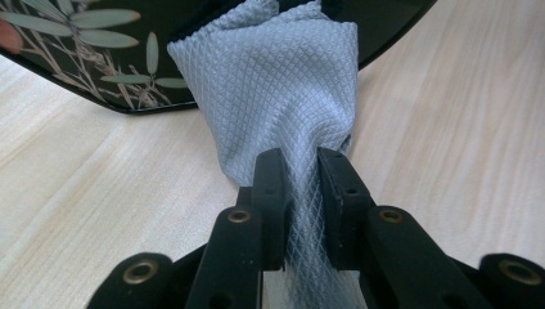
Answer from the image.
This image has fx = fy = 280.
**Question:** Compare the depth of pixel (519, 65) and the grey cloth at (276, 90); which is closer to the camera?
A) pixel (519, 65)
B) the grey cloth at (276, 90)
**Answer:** B)

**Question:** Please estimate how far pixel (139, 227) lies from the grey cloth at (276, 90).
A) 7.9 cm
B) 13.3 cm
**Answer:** A)

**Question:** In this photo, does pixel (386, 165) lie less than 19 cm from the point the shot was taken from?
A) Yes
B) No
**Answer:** A)

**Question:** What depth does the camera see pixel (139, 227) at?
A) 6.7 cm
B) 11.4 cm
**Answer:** B)

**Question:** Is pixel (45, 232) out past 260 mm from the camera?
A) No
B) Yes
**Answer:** A)

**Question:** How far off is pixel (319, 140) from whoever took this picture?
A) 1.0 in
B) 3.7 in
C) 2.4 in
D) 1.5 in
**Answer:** B)

